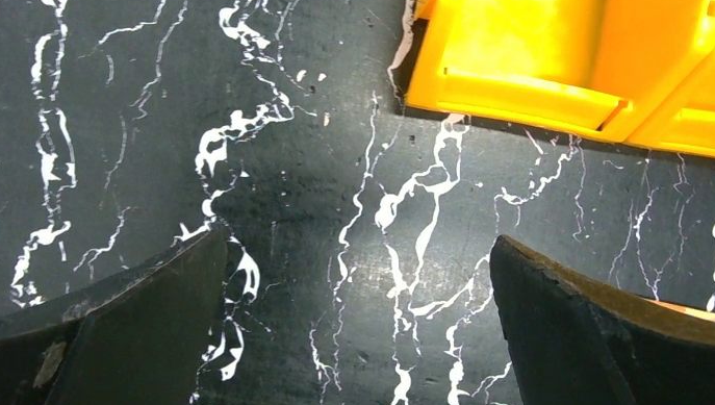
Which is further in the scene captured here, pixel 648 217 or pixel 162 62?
pixel 648 217

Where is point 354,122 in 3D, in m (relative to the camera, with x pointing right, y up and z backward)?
(-0.002, 0.046, -0.259)

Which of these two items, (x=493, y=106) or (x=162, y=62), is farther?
(x=162, y=62)

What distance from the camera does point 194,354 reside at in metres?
0.125

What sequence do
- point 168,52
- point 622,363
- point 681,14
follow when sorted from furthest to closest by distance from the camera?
point 168,52 → point 681,14 → point 622,363

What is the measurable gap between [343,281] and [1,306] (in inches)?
7.78

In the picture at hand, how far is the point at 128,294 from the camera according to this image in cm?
9.1

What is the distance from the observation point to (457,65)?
0.823ft

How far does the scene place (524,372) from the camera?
4.71 inches

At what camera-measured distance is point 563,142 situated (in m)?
0.267

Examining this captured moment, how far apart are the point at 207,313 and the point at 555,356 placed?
9.4 cm

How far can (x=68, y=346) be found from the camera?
7.2 cm

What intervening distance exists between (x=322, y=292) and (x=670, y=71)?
210mm

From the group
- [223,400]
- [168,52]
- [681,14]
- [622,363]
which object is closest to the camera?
[622,363]

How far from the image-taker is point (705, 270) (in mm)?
282

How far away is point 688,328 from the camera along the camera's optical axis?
0.072 metres

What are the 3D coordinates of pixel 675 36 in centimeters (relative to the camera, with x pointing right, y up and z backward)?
(14.2, 7.4, -19.5)

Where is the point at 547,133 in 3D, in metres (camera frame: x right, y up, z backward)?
(0.114, 0.041, -0.266)

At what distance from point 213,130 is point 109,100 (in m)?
0.060

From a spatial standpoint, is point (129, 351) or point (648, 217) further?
point (648, 217)

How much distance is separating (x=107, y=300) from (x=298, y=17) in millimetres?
205

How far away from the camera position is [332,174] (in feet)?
0.859

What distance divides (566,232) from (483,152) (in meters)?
0.072
